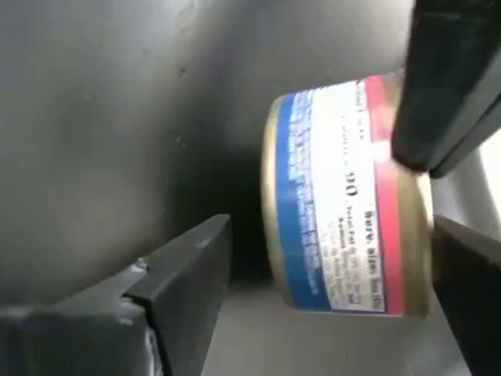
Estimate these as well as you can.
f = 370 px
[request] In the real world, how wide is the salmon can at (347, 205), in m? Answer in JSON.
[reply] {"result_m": 0.045}
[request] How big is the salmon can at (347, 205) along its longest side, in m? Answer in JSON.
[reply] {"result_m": 0.068}
